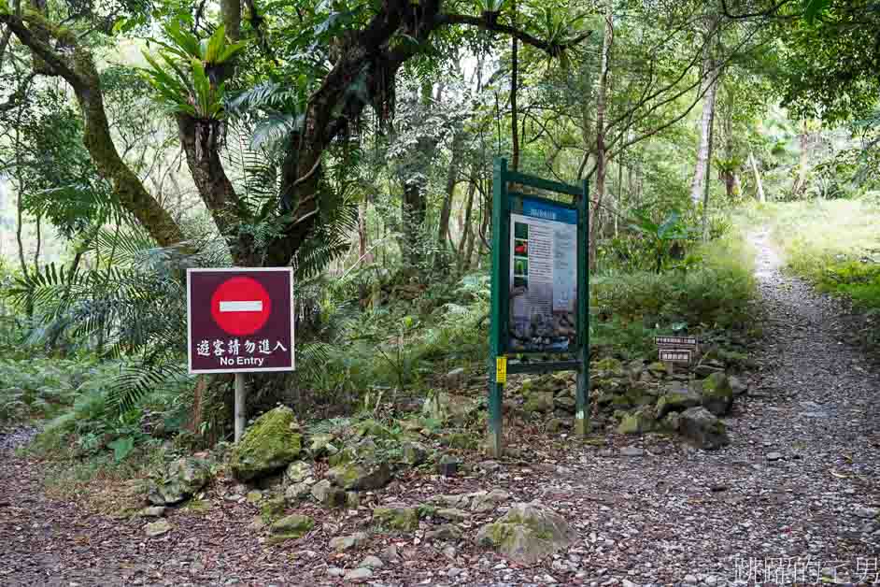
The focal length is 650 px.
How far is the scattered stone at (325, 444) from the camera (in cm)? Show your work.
Edge pixels: (307, 449), (338, 450)
Real span ≈ 24.2 cm
Span in the image = √((338 − 307)² + (450 − 449)²) = 31 px
Depth = focal length × real span ÷ span in the image = 650 × 24.2 ÷ 31 = 507.4 cm
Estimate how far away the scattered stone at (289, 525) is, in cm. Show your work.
Edge pixels: (269, 529), (314, 523)
Real span ≈ 28.1 cm
Span in the image = √((314 − 269)² + (529 − 523)²) = 45 px
Depth = focal length × real span ÷ span in the image = 650 × 28.1 ÷ 45 = 405.9 cm
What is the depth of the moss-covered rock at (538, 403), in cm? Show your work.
Edge pixels: (523, 404), (553, 404)
Real span ≈ 29.8 cm
Span in the image = 553 − 523 = 30 px
Depth = focal length × real span ÷ span in the image = 650 × 29.8 ÷ 30 = 645.7 cm
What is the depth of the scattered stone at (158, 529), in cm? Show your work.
Edge pixels: (144, 532), (171, 524)
Real span ≈ 18.1 cm
Span in the image = √((171 − 144)² + (532 − 524)²) = 28 px
Depth = focal length × real span ÷ span in the image = 650 × 18.1 ÷ 28 = 420.2 cm
